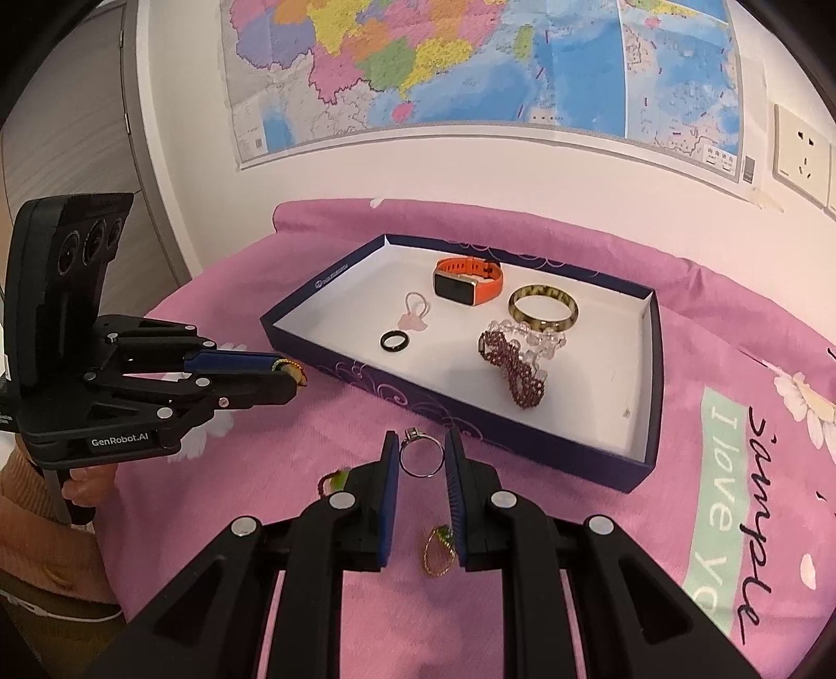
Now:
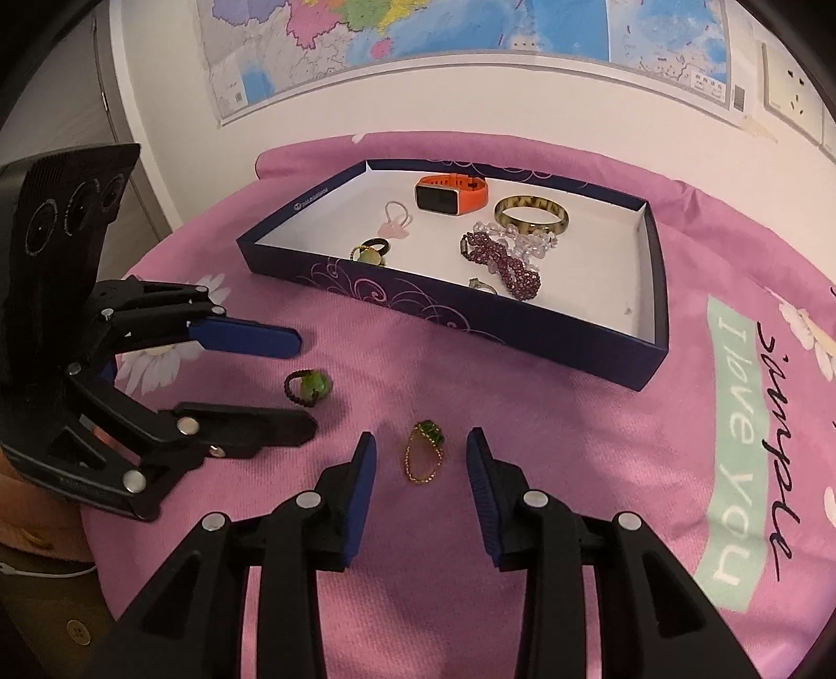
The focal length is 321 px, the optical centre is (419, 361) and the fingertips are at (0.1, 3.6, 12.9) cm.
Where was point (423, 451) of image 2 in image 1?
[439, 549]
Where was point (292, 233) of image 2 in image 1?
[314, 312]
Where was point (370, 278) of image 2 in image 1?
[393, 385]
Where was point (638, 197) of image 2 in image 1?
[645, 286]
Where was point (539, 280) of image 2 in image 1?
[543, 389]
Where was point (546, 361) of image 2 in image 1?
[549, 469]
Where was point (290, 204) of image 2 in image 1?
[311, 282]
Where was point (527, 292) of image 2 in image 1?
[531, 401]
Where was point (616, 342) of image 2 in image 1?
[608, 459]
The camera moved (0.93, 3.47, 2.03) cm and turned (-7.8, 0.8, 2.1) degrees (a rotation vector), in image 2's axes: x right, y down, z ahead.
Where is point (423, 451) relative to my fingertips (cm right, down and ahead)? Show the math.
Match in image 1: (439, 549)
Lens distortion: too large to triangulate
Depth by eye ~ 12.9 cm
Right of the camera = (x - centre x) * depth / focal length = (423 - 419) * 12.9 / 321 = 0.2 cm
Down from the camera = (y - centre y) * depth / focal length = (451 - 361) * 12.9 / 321 = 3.6 cm
From the fingertips = (right, down, depth) - fingertips = (0.2, 3.6, 12.9) - (0.1, 3.6, 12.9) = (0.1, 0.0, 0.0) cm
Would closing now pinch that exact spot? yes
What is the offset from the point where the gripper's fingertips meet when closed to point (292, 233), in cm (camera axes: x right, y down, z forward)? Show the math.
Match in image 1: (314, 312)
Lens distortion: too large to triangulate
Depth by eye ~ 25.9 cm
Right of the camera ~ -11.5 cm
Down from the camera ~ -11.7 cm
From the fingertips = (right, down, depth) - fingertips = (-11.5, -11.7, 25.9) - (0.1, 3.6, 12.9) = (-11.6, -15.3, 13.0) cm
Would closing now pinch that exact spot? no
